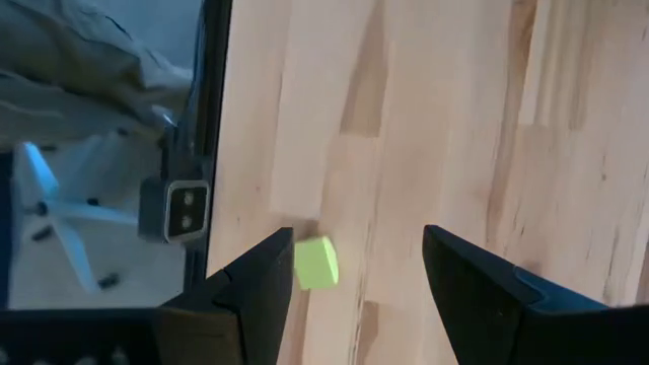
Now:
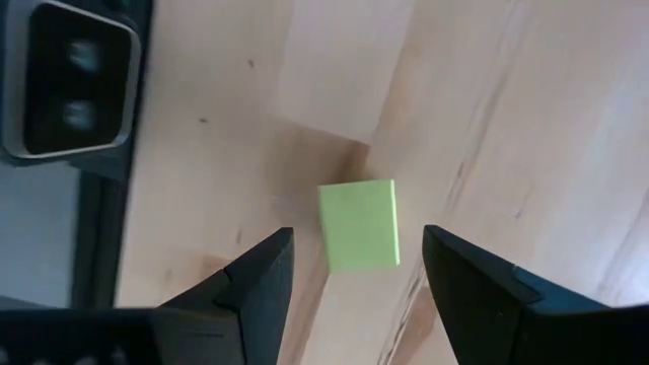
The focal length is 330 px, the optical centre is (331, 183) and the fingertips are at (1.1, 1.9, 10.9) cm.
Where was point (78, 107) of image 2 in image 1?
[185, 218]
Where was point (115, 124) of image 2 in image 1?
[200, 223]
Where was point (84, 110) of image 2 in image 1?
[187, 218]
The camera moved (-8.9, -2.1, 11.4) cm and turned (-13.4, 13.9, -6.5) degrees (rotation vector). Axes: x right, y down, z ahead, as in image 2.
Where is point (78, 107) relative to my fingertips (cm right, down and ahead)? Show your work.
Match in image 1: (185, 218)
Lens distortion: small
Corrected for the turn = (185, 218) rotated by (13.4, -13.9, 6.5) degrees = (74, 115)
Shift in y = 115 − 107 = 8 px, too small to triangulate
Estimated depth ≈ 10.0 cm
Right of the camera = (x − centre x) × depth / focal length = (78 − 331) × 10.0 / 330 = -7.7 cm
Down from the camera = (y − centre y) × depth / focal length = (107 − 183) × 10.0 / 330 = -2.3 cm
From the fingertips = (right, down, depth) − fingertips = (-7.7, -2.3, 10.0) − (1.1, 1.9, 10.9) = (-8.8, -4.2, -0.9) cm
Would closing now pinch that exact spot? no
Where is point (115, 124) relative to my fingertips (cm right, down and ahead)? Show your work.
Match in image 1: (200, 223)
Lens distortion: small, but the point shifts too little to triangulate reliably
Estimated depth ≈ 11.6 cm
Right of the camera = (x − centre x) × depth / focal length = (115 − 331) × 11.6 / 330 = -7.6 cm
Down from the camera = (y − centre y) × depth / focal length = (124 − 183) × 11.6 / 330 = -2.1 cm
From the fingertips = (right, down, depth) − fingertips = (-7.6, -2.1, 11.6) − (1.1, 1.9, 10.9) = (-8.7, -4.0, 0.7) cm
Would closing now pinch that exact spot? no
